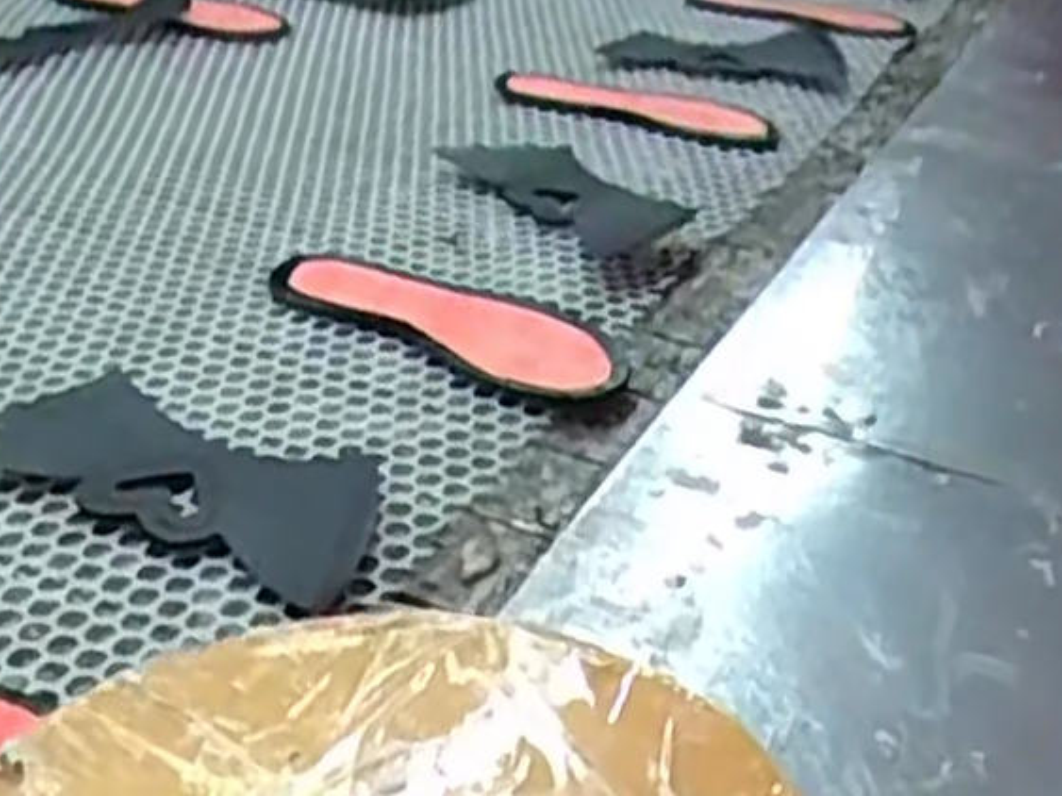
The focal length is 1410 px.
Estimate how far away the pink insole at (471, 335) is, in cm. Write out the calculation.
Edges: (271, 275), (629, 374)
Real span ≈ 21.1 cm
Span in pixels = sqrt((629 - 271)^2 + (374 - 275)^2) = 371 px
Distance = focal length * real span / span in pixels = 1410 * 21.1 / 371 = 80.2 cm
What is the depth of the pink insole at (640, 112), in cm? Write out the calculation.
Edges: (497, 76), (778, 135)
Real span ≈ 22.8 cm
Span in pixels = sqrt((778 - 497)^2 + (135 - 76)^2) = 287 px
Distance = focal length * real span / span in pixels = 1410 * 22.8 / 287 = 112.0 cm
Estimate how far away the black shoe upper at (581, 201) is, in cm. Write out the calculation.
Edges: (448, 148), (647, 247)
Real span ≈ 15.2 cm
Span in pixels = sqrt((647 - 448)^2 + (247 - 148)^2) = 222 px
Distance = focal length * real span / span in pixels = 1410 * 15.2 / 222 = 96.5 cm
